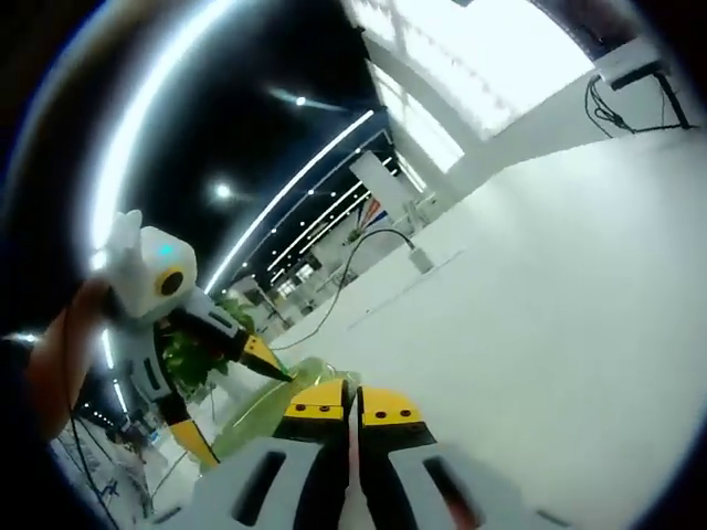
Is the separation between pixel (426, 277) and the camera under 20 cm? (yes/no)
No.
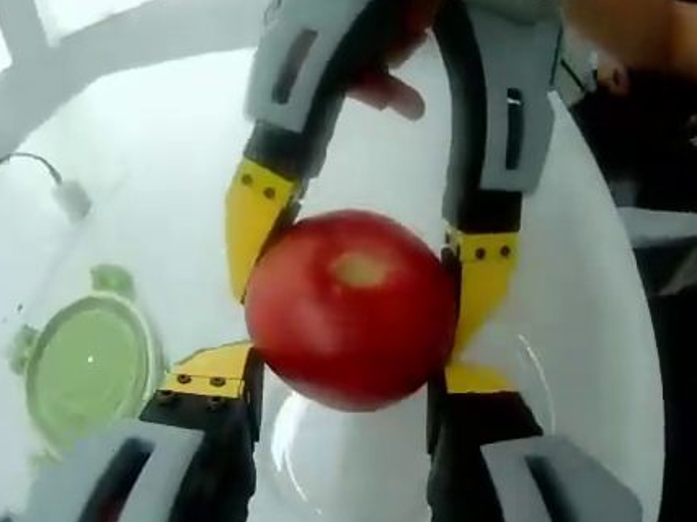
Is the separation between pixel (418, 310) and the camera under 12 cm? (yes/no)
Yes.
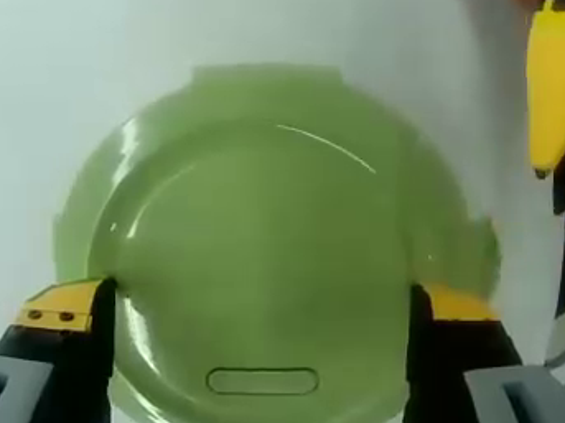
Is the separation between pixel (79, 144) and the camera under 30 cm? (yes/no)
Yes.
